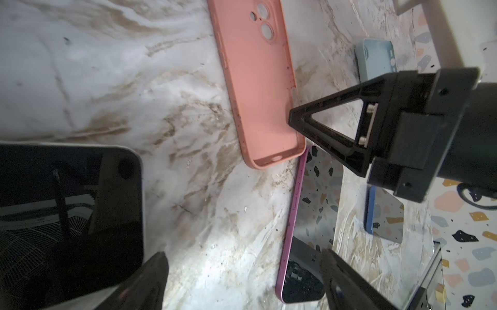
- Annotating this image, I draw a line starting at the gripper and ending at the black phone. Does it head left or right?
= left
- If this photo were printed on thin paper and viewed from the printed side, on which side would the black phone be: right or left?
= left
